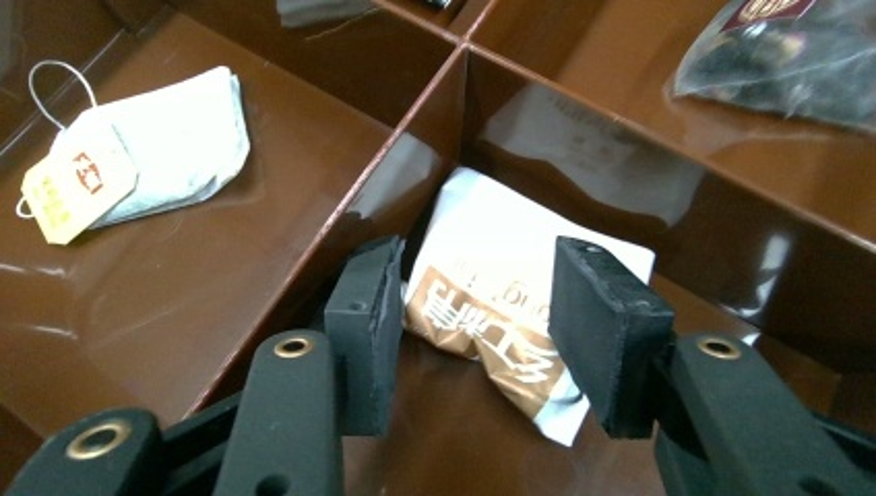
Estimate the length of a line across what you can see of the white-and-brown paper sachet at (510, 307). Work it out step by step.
True size ~ 4.5 cm
Edge pixels: (483, 367), (554, 213)
Size in pixels = sqrt((554 - 483)**2 + (367 - 213)**2) = 170 px
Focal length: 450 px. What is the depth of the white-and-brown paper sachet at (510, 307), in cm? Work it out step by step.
Depth = focal length * true size / size in pixels = 450 * 4.5 / 170 = 11.9 cm
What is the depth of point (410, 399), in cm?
11.5
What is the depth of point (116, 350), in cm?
12.0
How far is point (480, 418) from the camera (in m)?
0.113
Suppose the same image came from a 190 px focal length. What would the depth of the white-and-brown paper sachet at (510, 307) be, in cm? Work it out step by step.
Depth = focal length * true size / size in pixels = 190 * 4.5 / 170 = 5.0 cm
